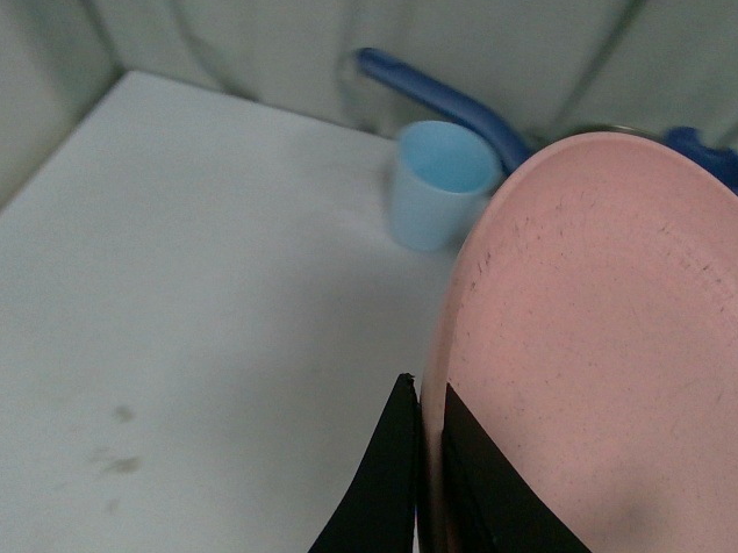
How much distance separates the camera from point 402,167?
0.32 m

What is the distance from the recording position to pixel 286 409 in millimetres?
296

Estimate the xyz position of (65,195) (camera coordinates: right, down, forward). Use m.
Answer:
(-0.235, -0.063, 0.358)

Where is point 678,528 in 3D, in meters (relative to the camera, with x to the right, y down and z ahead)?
(0.095, 0.077, 0.140)

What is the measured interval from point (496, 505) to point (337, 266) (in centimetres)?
30.4

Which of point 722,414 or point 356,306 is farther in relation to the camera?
point 356,306

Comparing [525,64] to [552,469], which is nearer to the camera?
[552,469]

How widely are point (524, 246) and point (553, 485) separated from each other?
0.07 meters

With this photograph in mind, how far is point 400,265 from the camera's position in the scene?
0.37m

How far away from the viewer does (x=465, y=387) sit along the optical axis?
0.12 metres

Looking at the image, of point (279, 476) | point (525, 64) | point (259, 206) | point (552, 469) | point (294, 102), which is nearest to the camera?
point (552, 469)

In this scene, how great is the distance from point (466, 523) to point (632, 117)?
38.8 centimetres

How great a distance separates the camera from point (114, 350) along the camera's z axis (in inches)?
11.81

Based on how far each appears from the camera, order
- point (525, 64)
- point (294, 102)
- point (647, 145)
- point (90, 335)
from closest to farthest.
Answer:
point (647, 145) < point (90, 335) < point (525, 64) < point (294, 102)

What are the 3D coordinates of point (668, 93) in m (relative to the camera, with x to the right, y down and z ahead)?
(0.222, -0.136, 0.342)

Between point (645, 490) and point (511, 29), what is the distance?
0.30 meters

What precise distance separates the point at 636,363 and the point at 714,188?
0.08 meters

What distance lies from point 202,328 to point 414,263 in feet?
0.55

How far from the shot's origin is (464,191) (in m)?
0.35

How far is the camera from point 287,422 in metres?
0.29

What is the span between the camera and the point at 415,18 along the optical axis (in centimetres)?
32.8

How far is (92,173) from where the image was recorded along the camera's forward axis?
37.3cm

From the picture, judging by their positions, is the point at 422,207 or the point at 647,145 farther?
the point at 422,207
